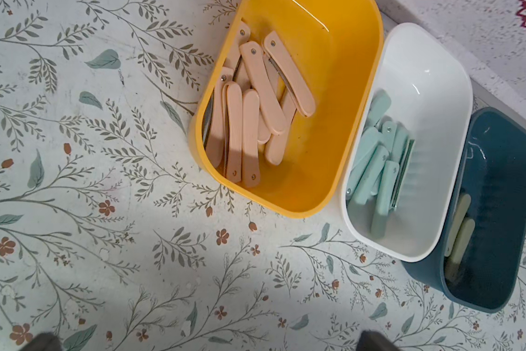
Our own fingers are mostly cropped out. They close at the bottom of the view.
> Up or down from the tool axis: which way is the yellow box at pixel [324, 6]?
Up.
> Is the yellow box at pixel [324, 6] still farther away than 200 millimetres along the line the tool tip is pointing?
Yes.
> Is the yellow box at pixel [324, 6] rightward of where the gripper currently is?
Yes.
